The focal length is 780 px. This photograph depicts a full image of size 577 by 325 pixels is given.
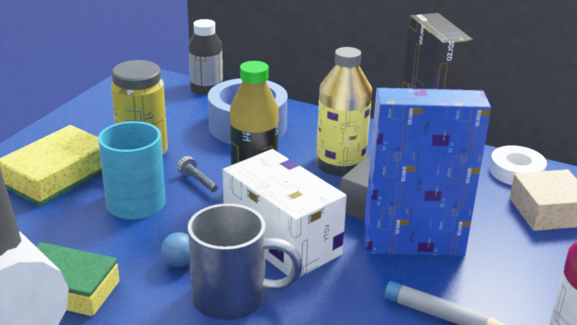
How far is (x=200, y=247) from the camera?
70.5cm

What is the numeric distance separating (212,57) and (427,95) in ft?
1.46

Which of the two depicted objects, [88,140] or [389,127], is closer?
[389,127]

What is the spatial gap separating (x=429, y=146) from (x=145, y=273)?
313mm

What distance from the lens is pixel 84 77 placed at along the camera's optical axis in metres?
2.69

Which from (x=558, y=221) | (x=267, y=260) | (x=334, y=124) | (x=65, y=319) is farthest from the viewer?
(x=334, y=124)

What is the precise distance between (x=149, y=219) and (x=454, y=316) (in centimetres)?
35.3

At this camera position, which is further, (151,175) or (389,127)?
(151,175)

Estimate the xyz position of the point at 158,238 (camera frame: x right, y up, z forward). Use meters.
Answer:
(-0.141, -0.082, 0.848)

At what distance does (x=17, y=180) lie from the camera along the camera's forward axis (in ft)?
2.95

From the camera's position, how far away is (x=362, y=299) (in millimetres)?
770

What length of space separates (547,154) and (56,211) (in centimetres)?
74.1

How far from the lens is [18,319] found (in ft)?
1.76

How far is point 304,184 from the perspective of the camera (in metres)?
0.81

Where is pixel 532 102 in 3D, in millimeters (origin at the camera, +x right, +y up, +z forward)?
(369, 90, 1182)

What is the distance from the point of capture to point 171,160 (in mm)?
987

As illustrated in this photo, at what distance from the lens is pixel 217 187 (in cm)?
93.6
